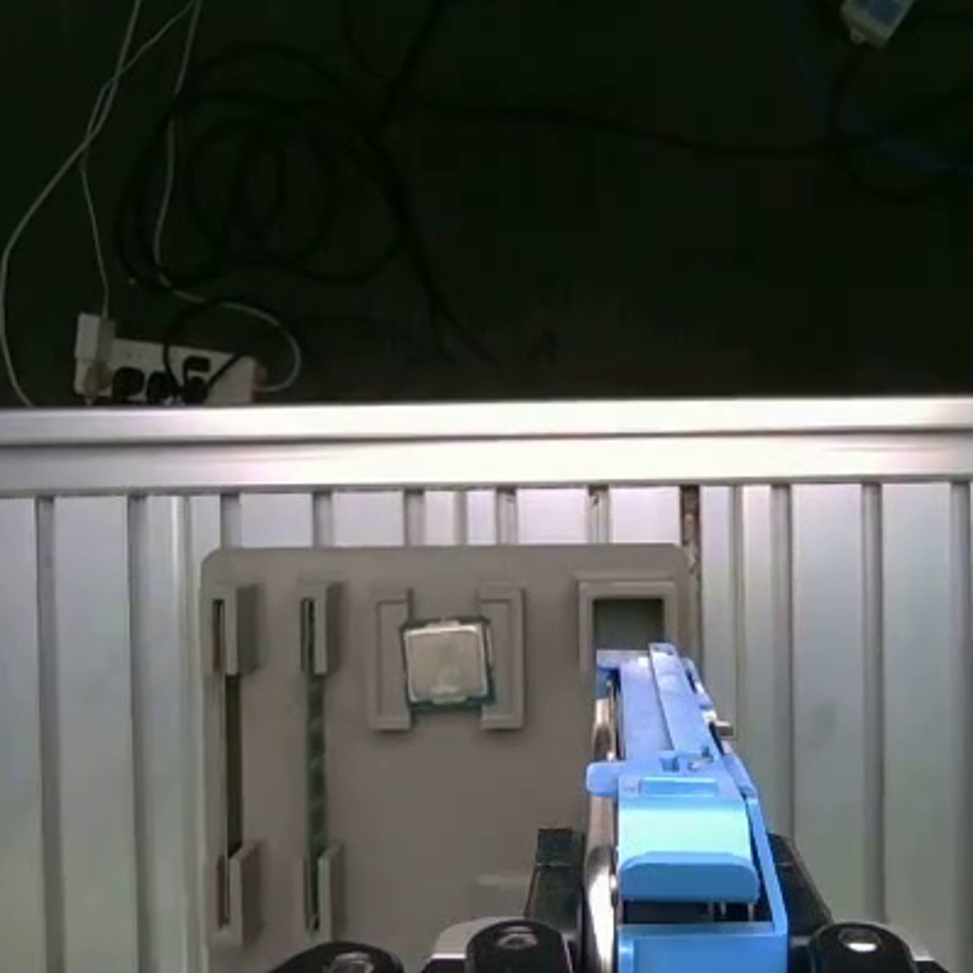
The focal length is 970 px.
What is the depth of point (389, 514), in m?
0.418
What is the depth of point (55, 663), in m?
0.417
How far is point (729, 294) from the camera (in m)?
1.255
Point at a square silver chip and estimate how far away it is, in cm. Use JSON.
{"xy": [446, 649], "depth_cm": 40.0}
